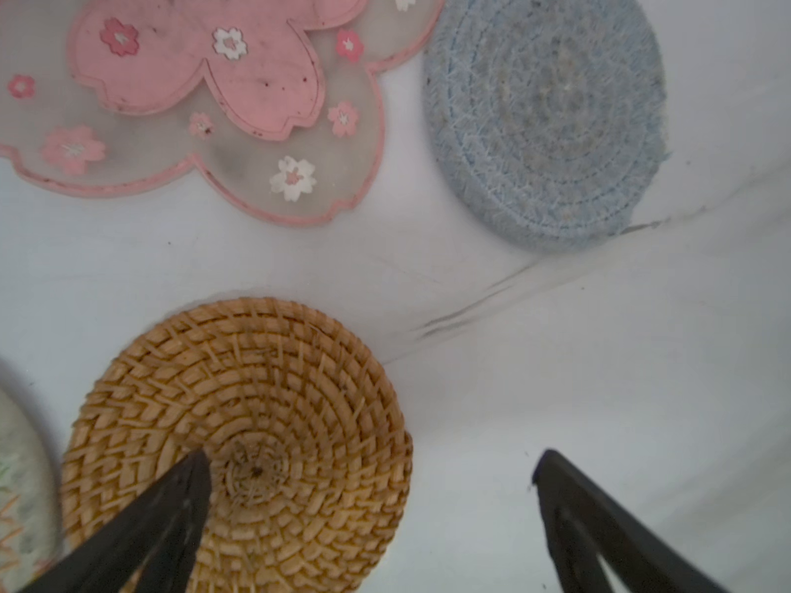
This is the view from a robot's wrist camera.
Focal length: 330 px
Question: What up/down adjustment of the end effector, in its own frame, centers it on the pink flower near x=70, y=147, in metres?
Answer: For the arm to point straight at the pink flower near x=70, y=147, its up/down shift in the end effector's frame is 0.076 m up.

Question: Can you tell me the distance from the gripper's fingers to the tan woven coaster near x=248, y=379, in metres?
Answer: My estimate: 0.045 m.

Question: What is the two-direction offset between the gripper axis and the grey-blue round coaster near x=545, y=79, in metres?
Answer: Move the gripper 0.068 m right and 0.095 m up.

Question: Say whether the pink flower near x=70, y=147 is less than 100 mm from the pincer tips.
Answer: No.

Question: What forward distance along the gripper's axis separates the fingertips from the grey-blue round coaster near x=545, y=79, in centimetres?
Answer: Looks like 8.2 cm.

